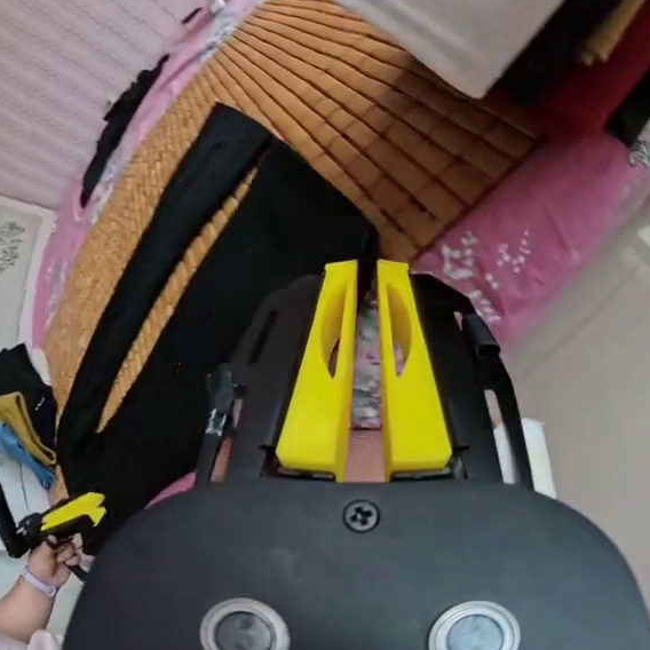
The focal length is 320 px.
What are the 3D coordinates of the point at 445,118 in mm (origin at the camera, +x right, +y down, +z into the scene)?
(105, -180, 230)

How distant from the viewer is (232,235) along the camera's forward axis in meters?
0.36

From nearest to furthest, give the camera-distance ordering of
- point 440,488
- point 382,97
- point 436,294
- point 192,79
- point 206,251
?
point 440,488
point 436,294
point 382,97
point 206,251
point 192,79

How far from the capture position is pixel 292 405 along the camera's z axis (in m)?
0.07

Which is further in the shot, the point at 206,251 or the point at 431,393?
the point at 206,251

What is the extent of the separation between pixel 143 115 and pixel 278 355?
1237 mm

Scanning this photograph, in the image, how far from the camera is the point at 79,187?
4.312 feet

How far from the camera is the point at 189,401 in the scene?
1.223 feet

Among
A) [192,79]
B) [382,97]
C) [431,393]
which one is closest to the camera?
[431,393]

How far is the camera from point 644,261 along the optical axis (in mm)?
468

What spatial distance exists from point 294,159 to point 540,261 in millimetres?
274

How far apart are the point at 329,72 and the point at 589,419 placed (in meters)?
0.79

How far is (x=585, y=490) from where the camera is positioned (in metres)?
0.49

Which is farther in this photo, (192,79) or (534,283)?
(192,79)

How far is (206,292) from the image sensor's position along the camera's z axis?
37.6 centimetres

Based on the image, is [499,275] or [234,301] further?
[234,301]

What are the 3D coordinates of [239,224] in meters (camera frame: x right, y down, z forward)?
(-0.102, -0.114, 0.359)

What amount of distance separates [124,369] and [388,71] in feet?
2.00

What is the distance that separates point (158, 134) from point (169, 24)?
50.12 inches

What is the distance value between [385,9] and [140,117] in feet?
3.86

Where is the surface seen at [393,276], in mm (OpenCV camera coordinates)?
(23, -16, 105)

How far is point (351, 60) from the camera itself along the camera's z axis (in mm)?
310

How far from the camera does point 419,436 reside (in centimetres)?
6.5
